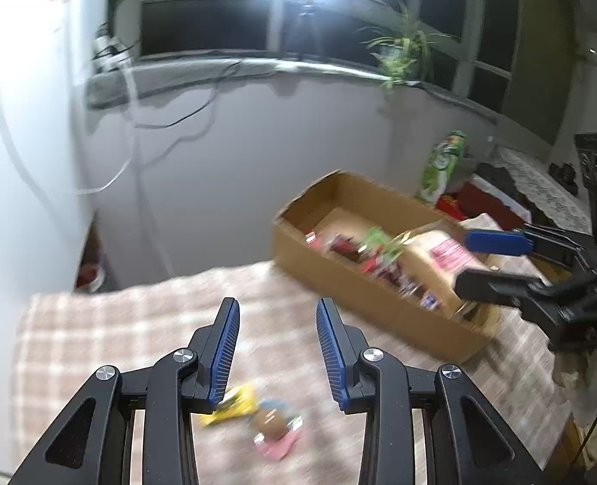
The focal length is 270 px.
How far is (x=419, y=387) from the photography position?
0.220ft

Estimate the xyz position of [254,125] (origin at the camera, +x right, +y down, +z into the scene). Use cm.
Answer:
(-10.0, -27.6, 57.5)

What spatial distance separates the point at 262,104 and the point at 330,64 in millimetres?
232

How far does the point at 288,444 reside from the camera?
6.32 inches

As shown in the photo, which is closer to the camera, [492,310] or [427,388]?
[427,388]

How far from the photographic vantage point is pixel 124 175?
1.679 feet

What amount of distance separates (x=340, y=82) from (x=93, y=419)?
0.722 meters

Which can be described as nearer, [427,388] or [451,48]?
[427,388]

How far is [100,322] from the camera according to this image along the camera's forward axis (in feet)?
0.660

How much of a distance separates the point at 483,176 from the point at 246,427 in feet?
3.811

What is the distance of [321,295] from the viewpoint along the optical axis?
0.280m

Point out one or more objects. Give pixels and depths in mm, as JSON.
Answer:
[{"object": "pink wrapper", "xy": [279, 442], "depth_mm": 161}, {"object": "cardboard box", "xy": [370, 295], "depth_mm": 237}, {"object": "yellow packet", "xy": [236, 405], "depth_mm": 175}]

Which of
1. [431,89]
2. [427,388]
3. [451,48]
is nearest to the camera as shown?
[427,388]

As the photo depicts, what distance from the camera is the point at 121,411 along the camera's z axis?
5.2 centimetres

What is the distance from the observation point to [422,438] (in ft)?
0.553

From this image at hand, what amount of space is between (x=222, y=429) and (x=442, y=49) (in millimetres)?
2229

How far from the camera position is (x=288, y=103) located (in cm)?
57.1

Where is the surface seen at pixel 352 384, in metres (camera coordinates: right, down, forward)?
(0.017, 0.042, 0.070)
